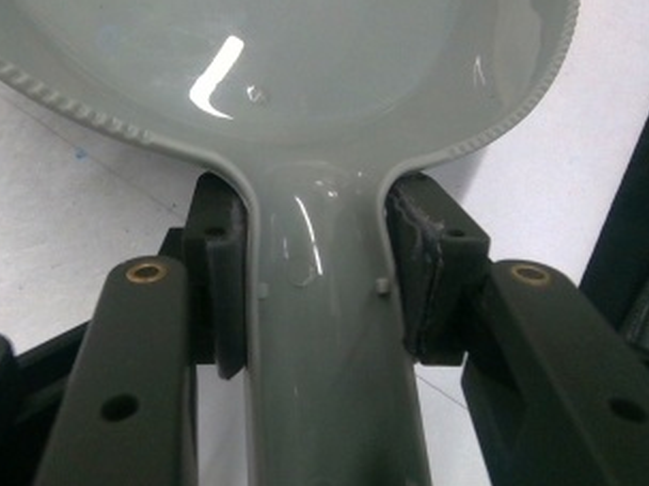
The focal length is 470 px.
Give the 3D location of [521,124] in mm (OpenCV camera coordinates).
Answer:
(71, -43, 174)

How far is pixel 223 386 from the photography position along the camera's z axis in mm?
124

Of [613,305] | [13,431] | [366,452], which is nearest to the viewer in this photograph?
[13,431]

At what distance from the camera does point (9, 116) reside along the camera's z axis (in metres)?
0.12

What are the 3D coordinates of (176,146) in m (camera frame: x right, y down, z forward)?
(-0.029, -0.019, 0.089)

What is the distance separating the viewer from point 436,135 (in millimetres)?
115

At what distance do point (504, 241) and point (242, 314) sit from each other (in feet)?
0.36

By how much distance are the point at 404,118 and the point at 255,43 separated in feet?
0.15

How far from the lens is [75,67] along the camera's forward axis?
10.3 centimetres

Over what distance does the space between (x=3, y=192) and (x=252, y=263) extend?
0.08 meters

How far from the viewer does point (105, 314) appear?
6.4 cm

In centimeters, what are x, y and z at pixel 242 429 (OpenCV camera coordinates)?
(-2.2, 5.1, 12.4)

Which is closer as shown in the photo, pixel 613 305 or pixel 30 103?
pixel 30 103

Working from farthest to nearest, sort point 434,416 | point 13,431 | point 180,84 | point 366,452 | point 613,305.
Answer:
point 613,305, point 434,416, point 180,84, point 366,452, point 13,431

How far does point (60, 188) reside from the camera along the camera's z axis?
0.12m

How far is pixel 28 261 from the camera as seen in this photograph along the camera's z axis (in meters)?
0.11

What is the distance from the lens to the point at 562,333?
6.8cm

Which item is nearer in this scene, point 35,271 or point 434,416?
point 35,271

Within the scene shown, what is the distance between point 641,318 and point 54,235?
28.4 cm

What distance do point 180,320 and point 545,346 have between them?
0.166ft

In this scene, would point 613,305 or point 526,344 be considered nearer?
point 526,344

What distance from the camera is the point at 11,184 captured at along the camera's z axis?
11.7 cm

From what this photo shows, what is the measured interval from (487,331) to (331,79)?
0.08 m
